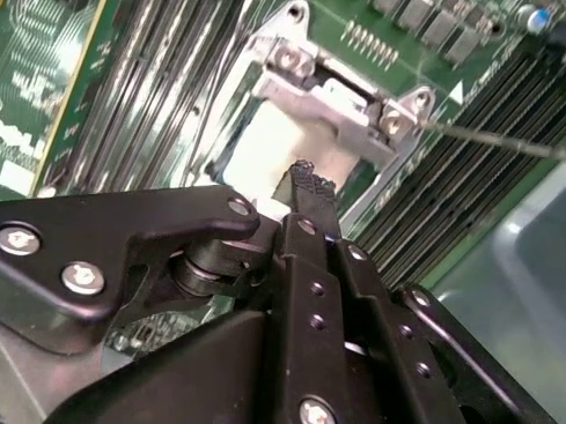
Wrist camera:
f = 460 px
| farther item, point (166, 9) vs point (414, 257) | point (414, 257) |
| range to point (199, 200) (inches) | 4.2 |
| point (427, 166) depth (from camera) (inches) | 7.2 |
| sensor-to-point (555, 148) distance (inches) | 7.1 |
